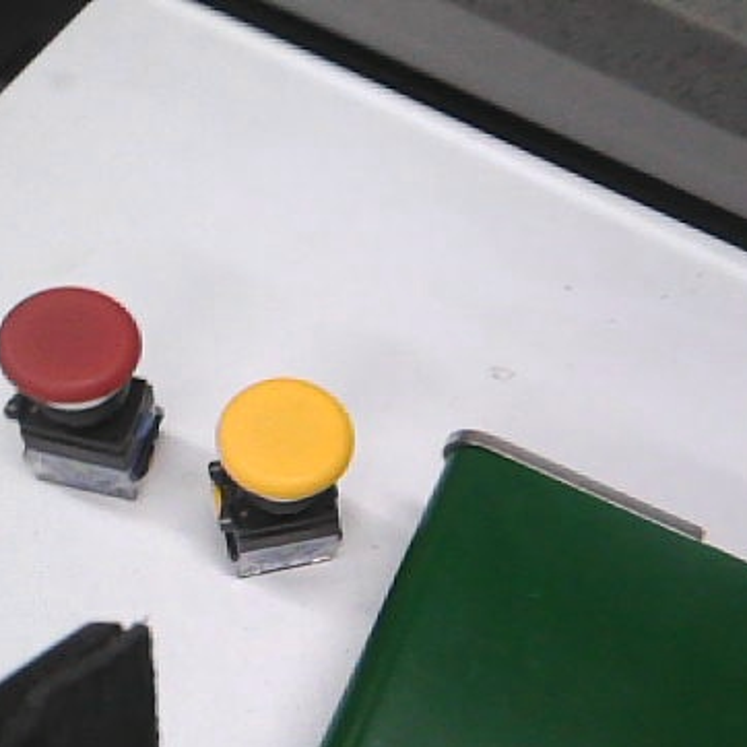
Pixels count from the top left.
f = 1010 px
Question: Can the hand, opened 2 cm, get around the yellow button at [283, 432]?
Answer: Nope

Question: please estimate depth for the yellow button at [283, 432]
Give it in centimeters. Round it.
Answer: Approximately 28 cm

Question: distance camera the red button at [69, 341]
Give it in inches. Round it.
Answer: Approximately 11 in

